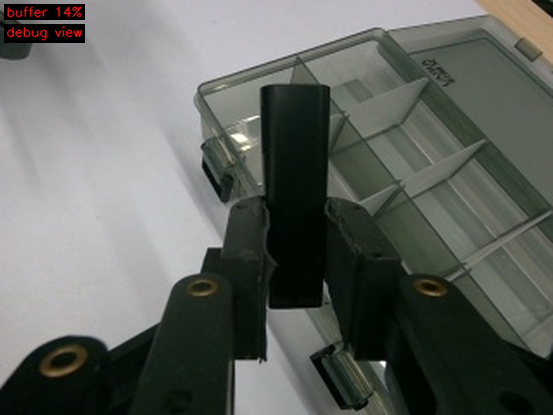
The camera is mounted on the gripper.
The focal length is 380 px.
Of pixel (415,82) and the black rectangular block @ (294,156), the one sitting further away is pixel (415,82).
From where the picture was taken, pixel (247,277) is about 7 centimetres away.
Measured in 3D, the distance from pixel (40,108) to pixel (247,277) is 22 centimetres.
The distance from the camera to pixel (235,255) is 7 centimetres.
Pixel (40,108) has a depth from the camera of 23 centimetres.
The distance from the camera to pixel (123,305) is 18 centimetres.
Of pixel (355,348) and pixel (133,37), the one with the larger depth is pixel (133,37).
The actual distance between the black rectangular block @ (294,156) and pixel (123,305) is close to 13 centimetres.
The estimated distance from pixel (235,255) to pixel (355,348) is 3 centimetres.
